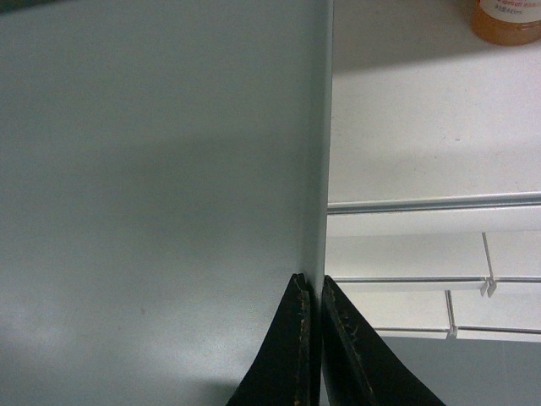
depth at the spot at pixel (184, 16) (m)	0.15
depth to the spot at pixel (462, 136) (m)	0.26
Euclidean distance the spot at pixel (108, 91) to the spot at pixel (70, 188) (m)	0.04
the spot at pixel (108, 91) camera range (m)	0.15
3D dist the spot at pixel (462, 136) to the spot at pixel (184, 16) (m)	0.22
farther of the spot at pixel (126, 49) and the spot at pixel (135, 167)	spot at pixel (126, 49)
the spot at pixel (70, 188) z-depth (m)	0.14
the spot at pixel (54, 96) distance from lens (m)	0.16
